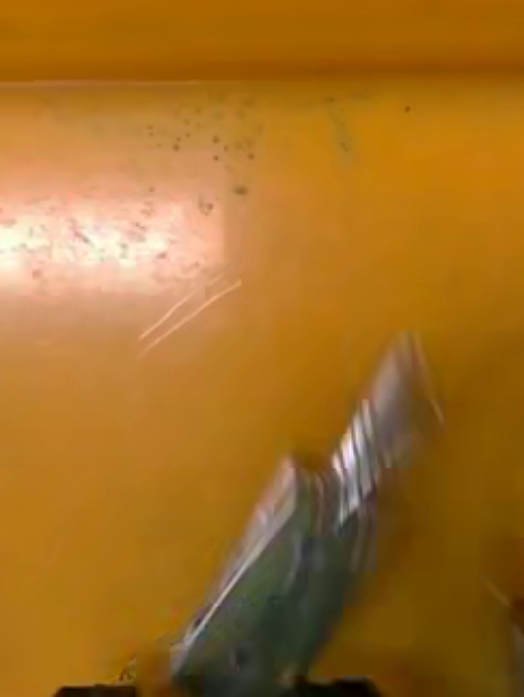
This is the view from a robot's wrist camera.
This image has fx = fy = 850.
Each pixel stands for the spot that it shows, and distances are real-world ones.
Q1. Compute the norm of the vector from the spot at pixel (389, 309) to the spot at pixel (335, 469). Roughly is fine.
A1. 1 inch.

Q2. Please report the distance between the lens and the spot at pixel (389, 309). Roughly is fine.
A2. 5 inches.

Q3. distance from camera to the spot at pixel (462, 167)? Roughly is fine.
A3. 4 inches.

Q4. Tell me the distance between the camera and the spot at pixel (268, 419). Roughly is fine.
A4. 5 inches.

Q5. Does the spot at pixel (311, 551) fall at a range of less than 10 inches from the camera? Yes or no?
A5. Yes.

